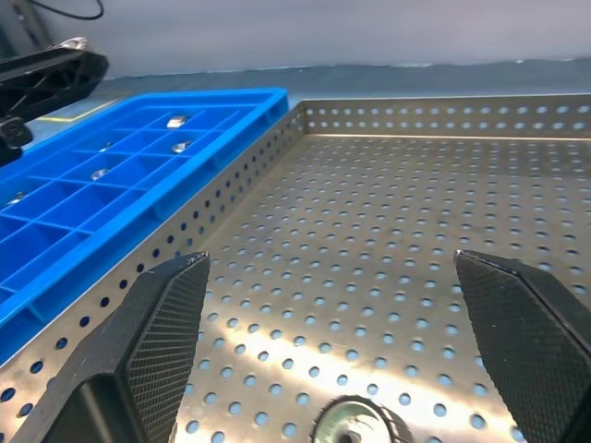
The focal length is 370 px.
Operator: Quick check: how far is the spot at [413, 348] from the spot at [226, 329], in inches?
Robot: 4.5 inches
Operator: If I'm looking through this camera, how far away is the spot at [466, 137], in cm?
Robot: 38.1 centimeters
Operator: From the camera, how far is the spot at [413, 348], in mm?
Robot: 202 millimeters
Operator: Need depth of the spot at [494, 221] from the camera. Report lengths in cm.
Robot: 27.4 centimeters
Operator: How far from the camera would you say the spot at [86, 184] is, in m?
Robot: 0.360 meters
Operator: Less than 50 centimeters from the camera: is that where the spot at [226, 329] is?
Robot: yep
